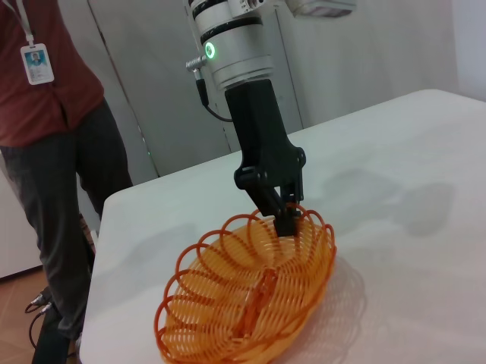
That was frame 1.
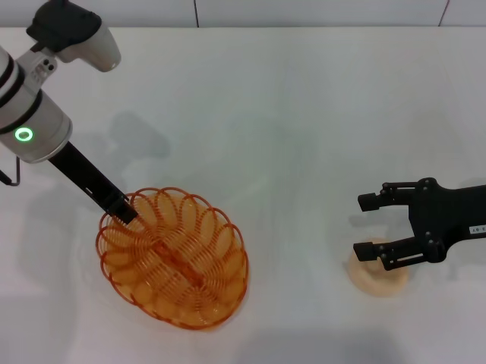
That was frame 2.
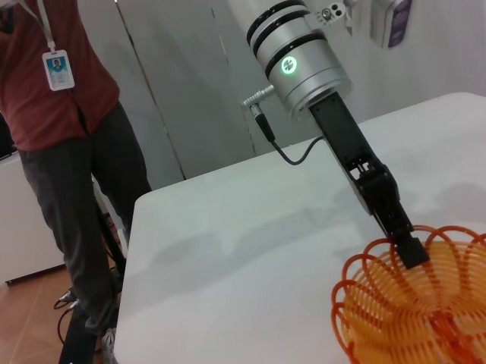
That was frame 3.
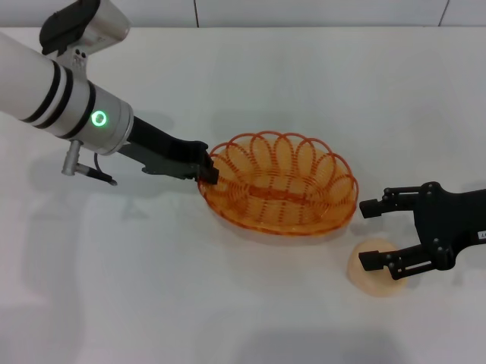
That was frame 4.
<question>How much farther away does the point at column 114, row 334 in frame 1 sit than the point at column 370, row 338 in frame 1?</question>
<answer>7.4 cm</answer>
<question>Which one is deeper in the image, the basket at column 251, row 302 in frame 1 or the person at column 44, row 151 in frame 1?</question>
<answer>the person</answer>
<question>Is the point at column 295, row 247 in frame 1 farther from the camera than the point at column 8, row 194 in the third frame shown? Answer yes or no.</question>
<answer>no</answer>
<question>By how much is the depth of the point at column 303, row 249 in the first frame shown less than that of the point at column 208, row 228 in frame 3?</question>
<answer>17.7 cm</answer>
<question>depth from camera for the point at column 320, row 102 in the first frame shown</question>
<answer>161.6 cm</answer>
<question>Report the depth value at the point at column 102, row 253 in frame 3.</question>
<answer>134.1 cm</answer>
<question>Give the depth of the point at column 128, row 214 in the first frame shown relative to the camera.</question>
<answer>64.6 cm</answer>
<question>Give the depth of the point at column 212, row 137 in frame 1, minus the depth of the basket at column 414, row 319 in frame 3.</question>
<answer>163.6 cm</answer>
